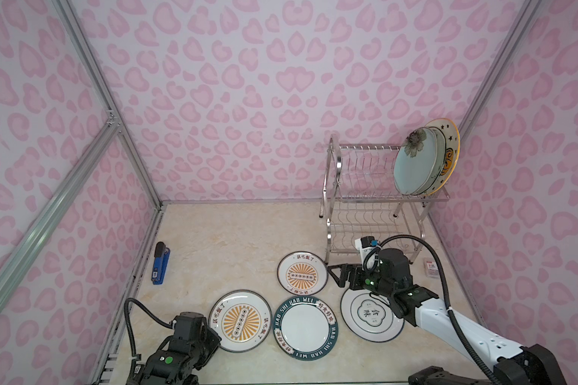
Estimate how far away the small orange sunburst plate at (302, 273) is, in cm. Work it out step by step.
Endpoints: (302, 249), (302, 297)
Real size ≈ 17.9 cm
Size in the image = 297 - 249 = 48 px
Focal length ≈ 280 px
Depth = focal length × real size / size in the image = 280 × 17.9 / 48 = 104.4 cm
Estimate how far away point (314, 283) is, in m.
0.972
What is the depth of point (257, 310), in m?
0.913
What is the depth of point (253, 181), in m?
1.188
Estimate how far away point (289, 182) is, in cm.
119.7
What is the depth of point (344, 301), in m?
0.920
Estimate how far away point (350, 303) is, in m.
0.924
